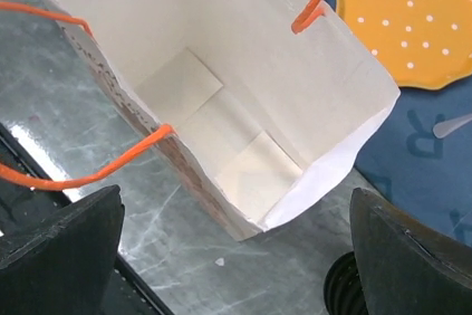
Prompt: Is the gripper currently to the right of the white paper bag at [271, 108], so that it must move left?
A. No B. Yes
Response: A

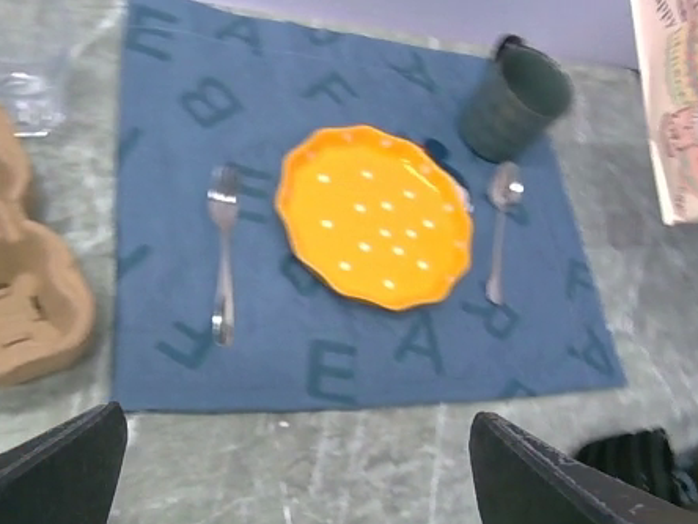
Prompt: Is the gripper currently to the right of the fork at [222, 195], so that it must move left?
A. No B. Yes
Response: B

